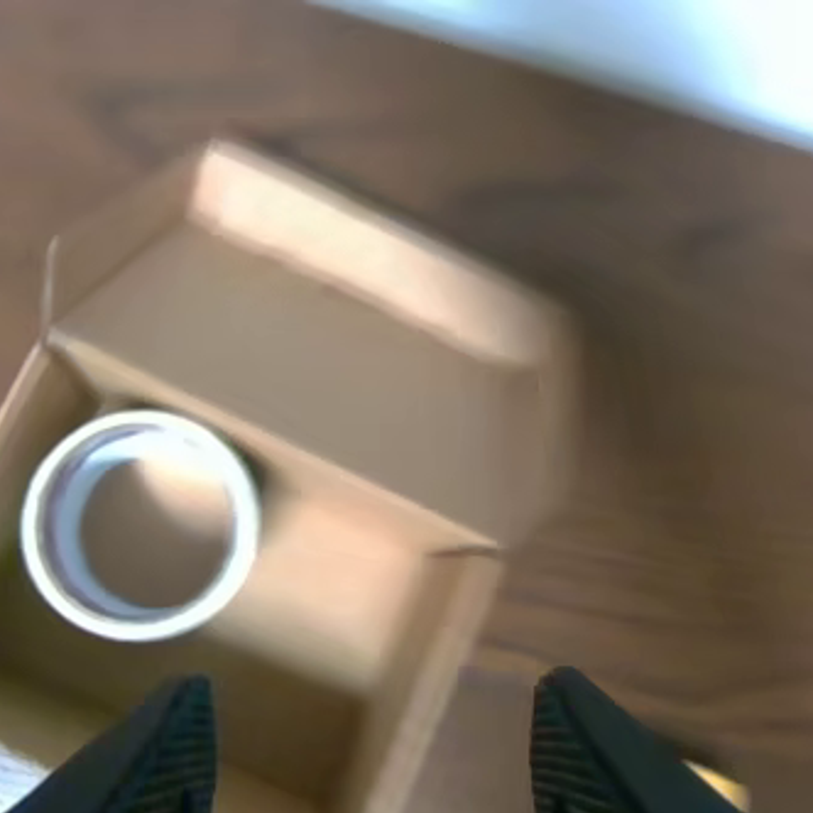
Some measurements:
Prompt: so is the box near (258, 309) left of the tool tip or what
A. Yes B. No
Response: A. Yes

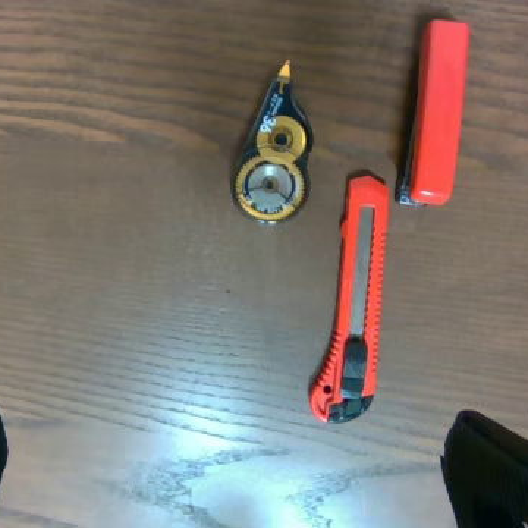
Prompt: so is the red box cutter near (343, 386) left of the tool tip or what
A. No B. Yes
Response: A. No

